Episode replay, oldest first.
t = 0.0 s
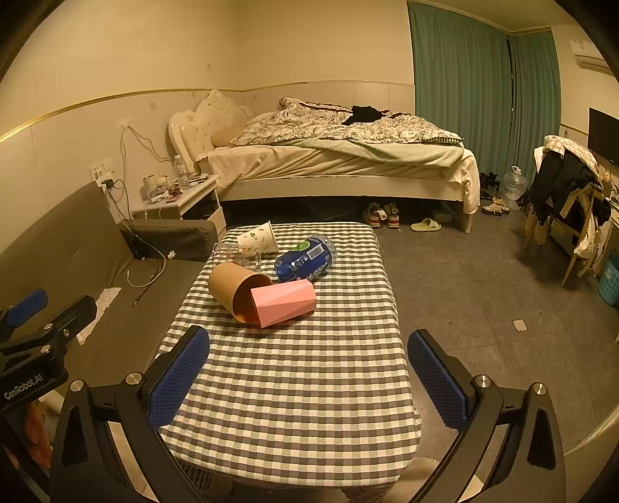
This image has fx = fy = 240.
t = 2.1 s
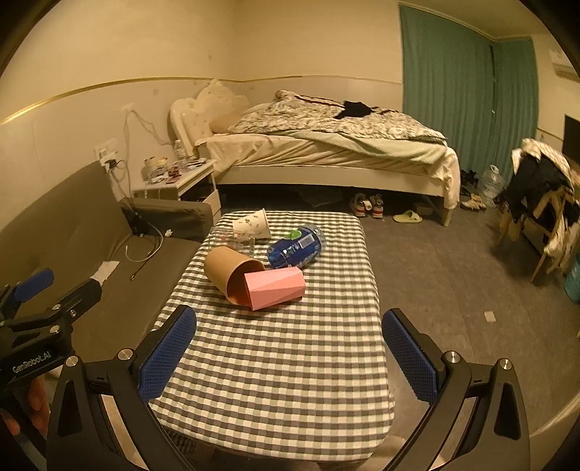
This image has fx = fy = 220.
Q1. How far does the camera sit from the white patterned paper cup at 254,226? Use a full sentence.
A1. The range from the camera to the white patterned paper cup at 254,226 is 0.50 metres.

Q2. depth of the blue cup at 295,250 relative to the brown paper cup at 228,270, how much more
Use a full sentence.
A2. The depth of the blue cup at 295,250 exceeds that of the brown paper cup at 228,270 by 0.07 metres.

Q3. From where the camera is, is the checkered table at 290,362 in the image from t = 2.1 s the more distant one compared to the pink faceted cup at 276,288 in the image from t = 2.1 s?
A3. no

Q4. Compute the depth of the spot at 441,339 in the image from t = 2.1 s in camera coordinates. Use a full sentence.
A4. In camera coordinates, the spot at 441,339 in the image from t = 2.1 s has a depth of 0.75 metres.

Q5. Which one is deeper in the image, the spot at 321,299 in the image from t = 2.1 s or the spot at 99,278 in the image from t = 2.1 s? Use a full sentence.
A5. Of the pair the spot at 99,278 in the image from t = 2.1 s and the spot at 321,299 in the image from t = 2.1 s, the one farther out is the spot at 99,278 in the image from t = 2.1 s.

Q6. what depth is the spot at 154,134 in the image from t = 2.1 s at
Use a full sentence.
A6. The spot at 154,134 in the image from t = 2.1 s sits 1.21 metres from the camera.

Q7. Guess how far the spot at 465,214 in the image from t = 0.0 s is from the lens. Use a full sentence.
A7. Relative to the camera, the spot at 465,214 in the image from t = 0.0 s sits at a depth of 1.45 metres.

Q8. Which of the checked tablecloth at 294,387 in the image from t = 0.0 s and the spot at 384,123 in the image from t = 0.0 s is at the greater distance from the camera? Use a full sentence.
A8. Between the checked tablecloth at 294,387 in the image from t = 0.0 s and the spot at 384,123 in the image from t = 0.0 s, the one lying at greater depth is the spot at 384,123 in the image from t = 0.0 s.

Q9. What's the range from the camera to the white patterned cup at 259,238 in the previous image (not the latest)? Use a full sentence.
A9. The distance from the camera to the white patterned cup at 259,238 in the previous image (not the latest) is 0.50 metres.

